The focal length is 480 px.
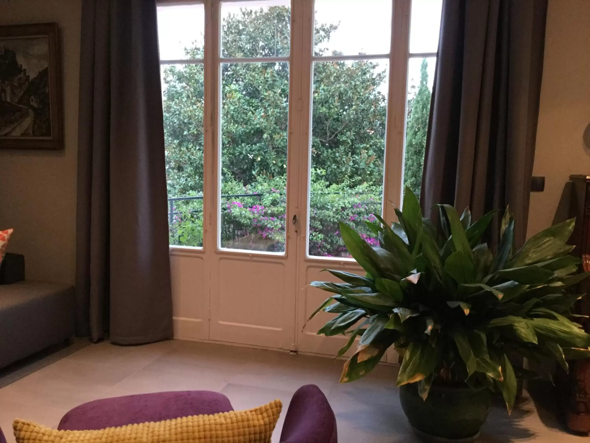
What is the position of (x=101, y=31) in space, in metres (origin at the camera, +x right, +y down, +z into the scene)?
(-1.33, -1.30, 3.29)

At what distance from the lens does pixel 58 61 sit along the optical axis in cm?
354

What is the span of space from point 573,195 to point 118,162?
113 inches

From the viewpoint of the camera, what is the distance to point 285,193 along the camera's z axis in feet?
10.9

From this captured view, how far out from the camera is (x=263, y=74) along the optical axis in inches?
129

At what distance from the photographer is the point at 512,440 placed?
7.61ft

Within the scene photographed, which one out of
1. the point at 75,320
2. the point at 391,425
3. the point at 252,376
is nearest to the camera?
the point at 391,425

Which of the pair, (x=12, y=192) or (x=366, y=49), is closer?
(x=366, y=49)

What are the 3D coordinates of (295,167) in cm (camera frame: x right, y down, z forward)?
(0, -36, 324)

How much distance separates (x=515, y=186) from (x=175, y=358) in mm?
2365

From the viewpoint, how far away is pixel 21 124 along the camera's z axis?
3.66 metres

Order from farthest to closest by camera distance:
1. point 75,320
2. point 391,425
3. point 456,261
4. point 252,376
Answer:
point 75,320, point 252,376, point 391,425, point 456,261

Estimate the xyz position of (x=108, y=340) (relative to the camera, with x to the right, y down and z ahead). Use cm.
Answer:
(-137, 87, 353)

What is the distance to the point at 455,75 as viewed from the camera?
2781 mm

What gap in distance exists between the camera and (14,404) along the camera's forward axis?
102 inches

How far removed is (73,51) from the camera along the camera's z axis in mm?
3562

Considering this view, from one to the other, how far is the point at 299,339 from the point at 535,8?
8.17ft

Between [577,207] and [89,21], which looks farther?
[89,21]

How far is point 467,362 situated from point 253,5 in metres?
2.62

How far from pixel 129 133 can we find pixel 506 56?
241 centimetres

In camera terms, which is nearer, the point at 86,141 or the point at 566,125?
the point at 566,125

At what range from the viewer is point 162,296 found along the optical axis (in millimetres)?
3467

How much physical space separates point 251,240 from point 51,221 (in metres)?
1.62
